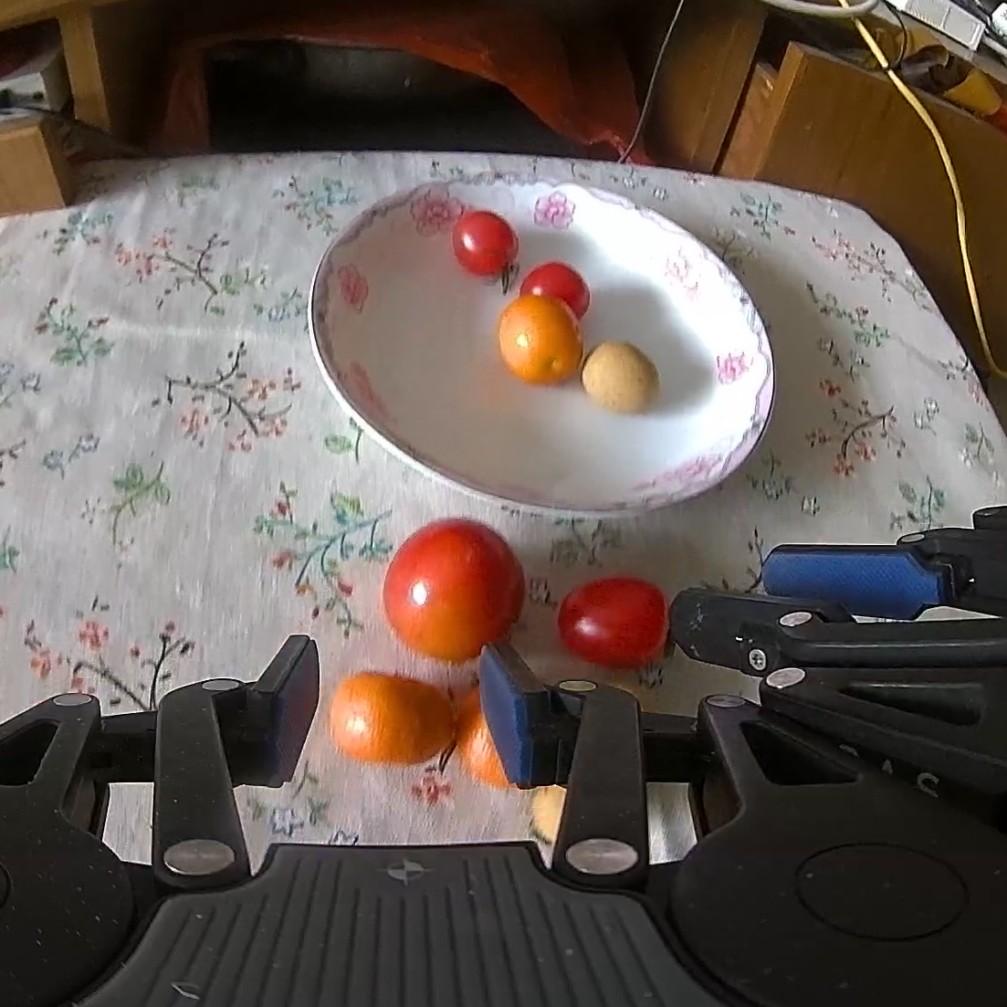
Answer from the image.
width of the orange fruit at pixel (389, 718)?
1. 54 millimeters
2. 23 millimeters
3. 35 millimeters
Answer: 3.
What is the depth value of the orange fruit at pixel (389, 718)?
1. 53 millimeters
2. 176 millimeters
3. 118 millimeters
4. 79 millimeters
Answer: 2.
